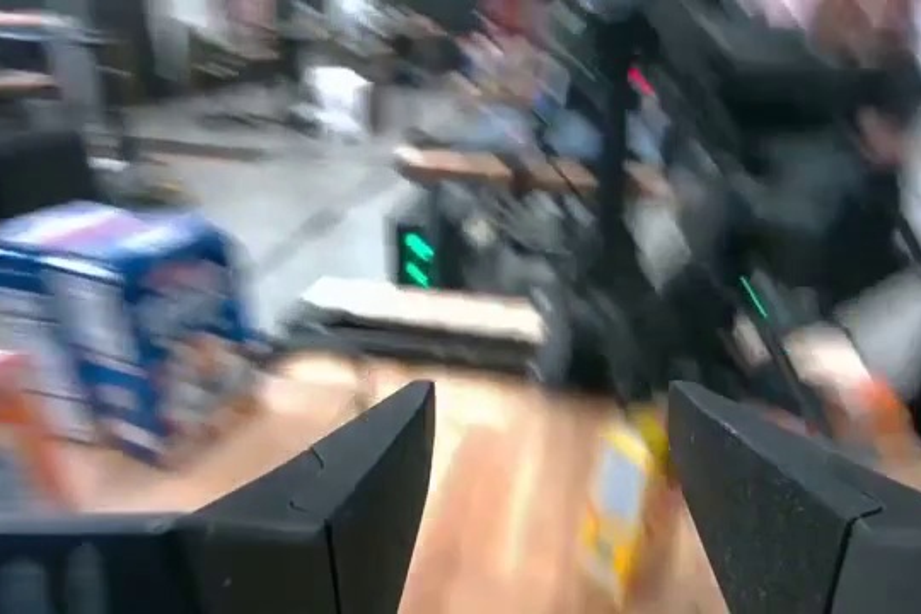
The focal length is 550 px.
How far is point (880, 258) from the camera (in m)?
0.269
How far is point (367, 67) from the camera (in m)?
5.654
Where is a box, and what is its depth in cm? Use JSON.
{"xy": [108, 280], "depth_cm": 25.1}
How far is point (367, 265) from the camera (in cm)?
307.0
